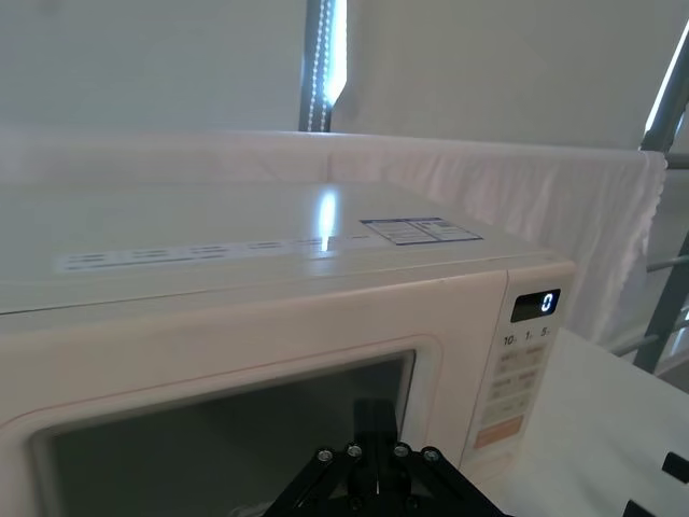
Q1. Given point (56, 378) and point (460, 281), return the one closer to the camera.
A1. Point (56, 378).

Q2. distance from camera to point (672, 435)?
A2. 54.6 cm.

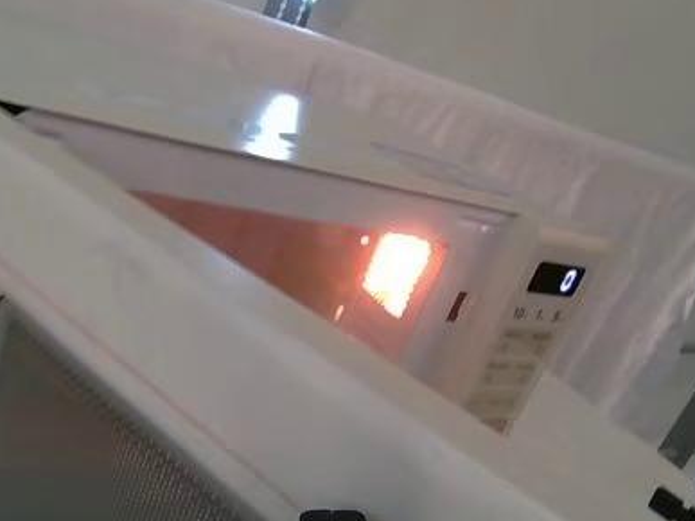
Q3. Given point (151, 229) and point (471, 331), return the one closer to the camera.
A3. Point (151, 229).

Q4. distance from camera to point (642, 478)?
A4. 80.3 cm.

